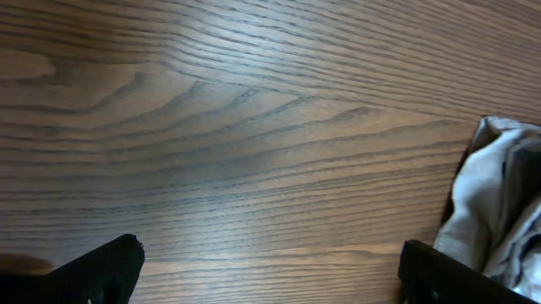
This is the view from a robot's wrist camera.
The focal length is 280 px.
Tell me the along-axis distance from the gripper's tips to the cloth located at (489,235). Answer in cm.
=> approx. 14.5 cm
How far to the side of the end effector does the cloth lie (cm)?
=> 22.6 cm right
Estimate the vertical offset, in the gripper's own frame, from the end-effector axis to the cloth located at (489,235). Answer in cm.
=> 12.8 cm down
